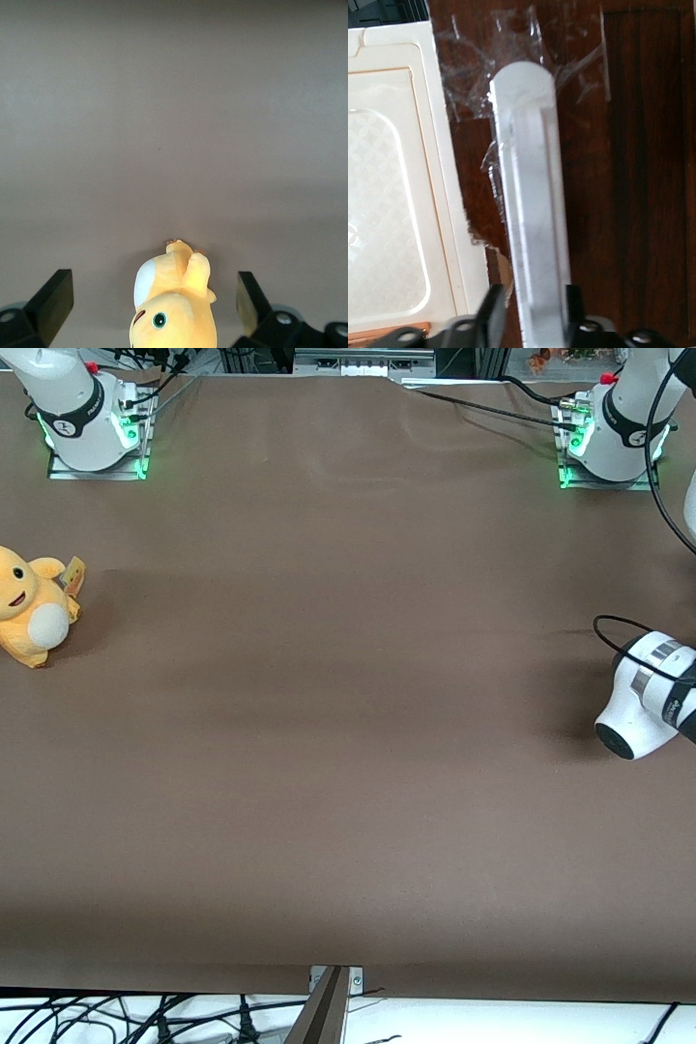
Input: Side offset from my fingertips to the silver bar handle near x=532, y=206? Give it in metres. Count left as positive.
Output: -0.003
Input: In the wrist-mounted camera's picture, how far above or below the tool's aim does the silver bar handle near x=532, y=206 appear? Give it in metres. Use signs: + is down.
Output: -0.049
